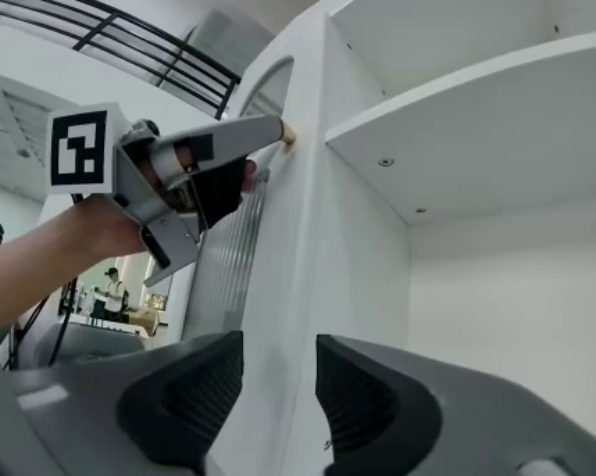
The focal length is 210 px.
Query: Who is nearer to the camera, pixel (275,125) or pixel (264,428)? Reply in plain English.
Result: In the comparison between pixel (275,125) and pixel (264,428), the closer to the camera is pixel (264,428).
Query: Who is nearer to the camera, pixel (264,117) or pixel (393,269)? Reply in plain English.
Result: In the comparison between pixel (264,117) and pixel (393,269), the closer to the camera is pixel (264,117).
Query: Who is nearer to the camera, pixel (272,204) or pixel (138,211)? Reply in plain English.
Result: In the comparison between pixel (272,204) and pixel (138,211), the closer to the camera is pixel (138,211).
